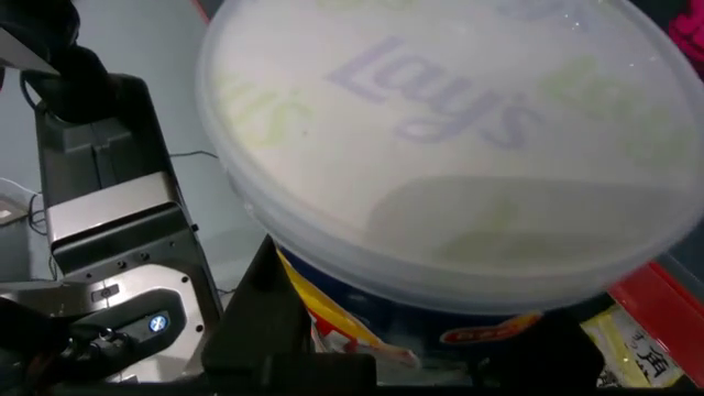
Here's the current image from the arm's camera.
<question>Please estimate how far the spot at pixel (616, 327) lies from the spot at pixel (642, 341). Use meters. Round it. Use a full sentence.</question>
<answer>distance from the spot at pixel (616, 327) to the spot at pixel (642, 341) is roughly 0.04 meters</answer>
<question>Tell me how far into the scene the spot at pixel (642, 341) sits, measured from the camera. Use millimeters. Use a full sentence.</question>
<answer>The z-distance from the camera to the spot at pixel (642, 341) is 588 millimeters.</answer>
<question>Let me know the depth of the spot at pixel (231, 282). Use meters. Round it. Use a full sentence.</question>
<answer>The distance between the lens and the spot at pixel (231, 282) is 1.21 meters.</answer>
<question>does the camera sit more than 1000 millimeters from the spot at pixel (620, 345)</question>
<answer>No</answer>
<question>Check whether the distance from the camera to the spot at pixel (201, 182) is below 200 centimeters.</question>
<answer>Yes</answer>
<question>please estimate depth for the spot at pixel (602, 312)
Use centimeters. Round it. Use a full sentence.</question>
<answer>The camera sees the spot at pixel (602, 312) at a depth of 62 centimeters.</answer>
